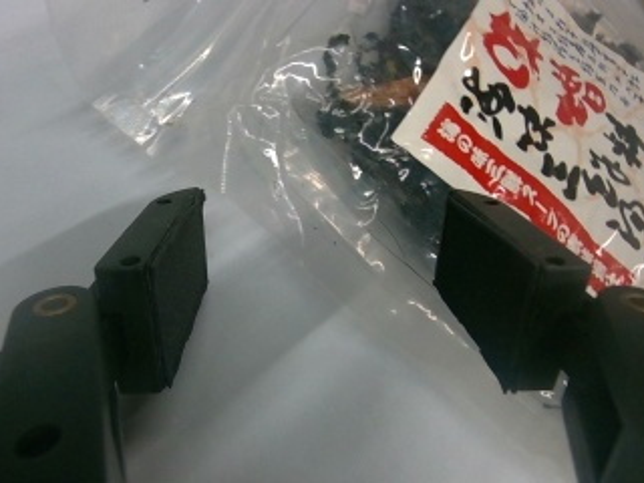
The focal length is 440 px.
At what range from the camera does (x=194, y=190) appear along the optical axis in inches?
3.71

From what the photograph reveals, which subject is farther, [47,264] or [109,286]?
[47,264]

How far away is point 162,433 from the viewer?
0.092 metres

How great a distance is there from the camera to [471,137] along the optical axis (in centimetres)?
12.1

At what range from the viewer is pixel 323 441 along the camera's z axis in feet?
0.351

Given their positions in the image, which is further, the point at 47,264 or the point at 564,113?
the point at 564,113

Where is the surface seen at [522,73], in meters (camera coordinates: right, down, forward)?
(0.061, -0.051, 0.136)

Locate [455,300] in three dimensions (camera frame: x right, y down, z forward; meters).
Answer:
(0.030, 0.013, 0.099)

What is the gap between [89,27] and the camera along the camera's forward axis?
10.1 cm

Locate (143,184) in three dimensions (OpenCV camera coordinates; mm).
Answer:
(-42, -14, 101)

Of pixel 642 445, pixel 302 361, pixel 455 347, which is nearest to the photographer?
pixel 642 445

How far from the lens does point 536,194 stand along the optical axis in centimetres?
12.5

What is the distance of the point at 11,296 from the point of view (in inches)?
3.34

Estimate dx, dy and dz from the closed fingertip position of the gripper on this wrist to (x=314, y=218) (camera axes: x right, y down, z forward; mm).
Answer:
(0, -1, 3)

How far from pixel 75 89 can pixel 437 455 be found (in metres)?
0.131

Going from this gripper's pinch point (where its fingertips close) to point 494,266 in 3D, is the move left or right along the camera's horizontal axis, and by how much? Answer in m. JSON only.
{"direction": "right", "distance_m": 0.035}

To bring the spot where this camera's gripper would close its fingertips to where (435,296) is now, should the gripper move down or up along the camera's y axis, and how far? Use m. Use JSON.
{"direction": "down", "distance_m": 0.020}

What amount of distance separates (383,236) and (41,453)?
0.283ft

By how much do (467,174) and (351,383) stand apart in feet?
0.206

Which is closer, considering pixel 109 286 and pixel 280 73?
pixel 109 286

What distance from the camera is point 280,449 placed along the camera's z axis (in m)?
0.102

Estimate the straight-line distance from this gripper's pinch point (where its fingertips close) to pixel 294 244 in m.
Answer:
0.008

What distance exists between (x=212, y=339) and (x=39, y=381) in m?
0.051

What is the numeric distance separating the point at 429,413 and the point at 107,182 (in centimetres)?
10.3

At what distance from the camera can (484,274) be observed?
0.292 ft

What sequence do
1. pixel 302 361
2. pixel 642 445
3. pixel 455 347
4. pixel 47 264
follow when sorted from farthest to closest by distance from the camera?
pixel 455 347, pixel 302 361, pixel 47 264, pixel 642 445

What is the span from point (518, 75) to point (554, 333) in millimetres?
89
